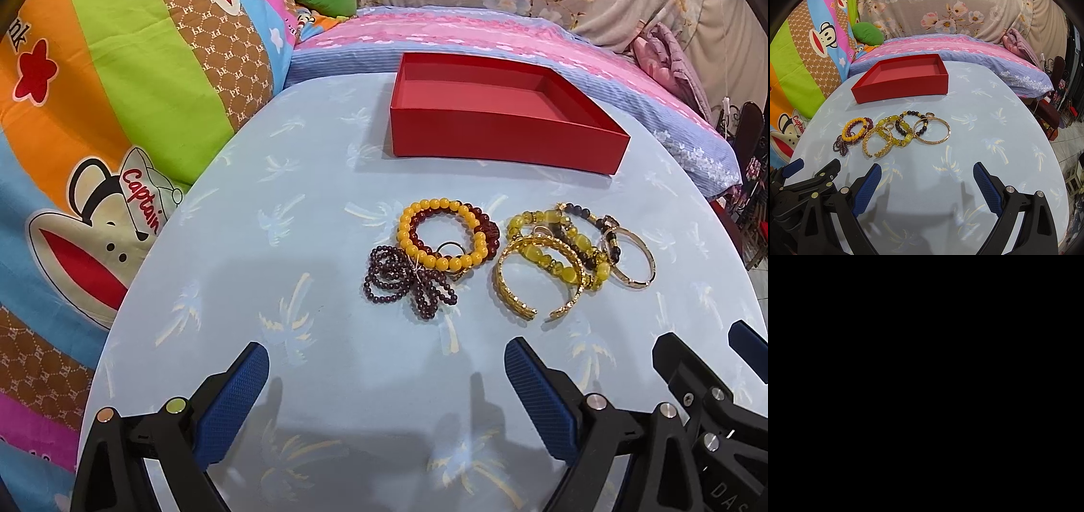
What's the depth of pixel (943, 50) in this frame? About 49.0 cm.
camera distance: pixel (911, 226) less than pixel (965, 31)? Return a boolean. True
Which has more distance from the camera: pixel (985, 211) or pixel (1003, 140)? Pixel (1003, 140).
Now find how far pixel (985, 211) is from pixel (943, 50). About 62.0 cm.
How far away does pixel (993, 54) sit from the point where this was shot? About 51.1 cm.
